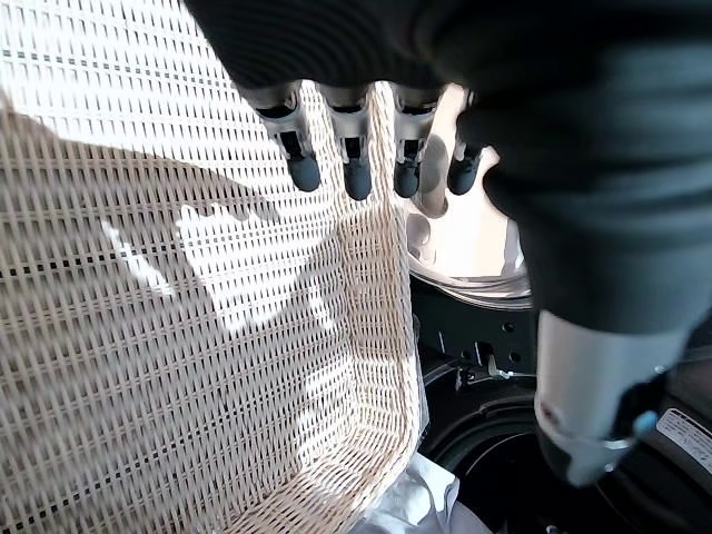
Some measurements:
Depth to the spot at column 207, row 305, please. About 24.6cm
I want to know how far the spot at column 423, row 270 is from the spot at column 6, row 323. About 30.8cm
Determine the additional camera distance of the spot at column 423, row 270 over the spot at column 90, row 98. About 16.8cm
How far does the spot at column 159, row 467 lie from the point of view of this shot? About 22.8cm
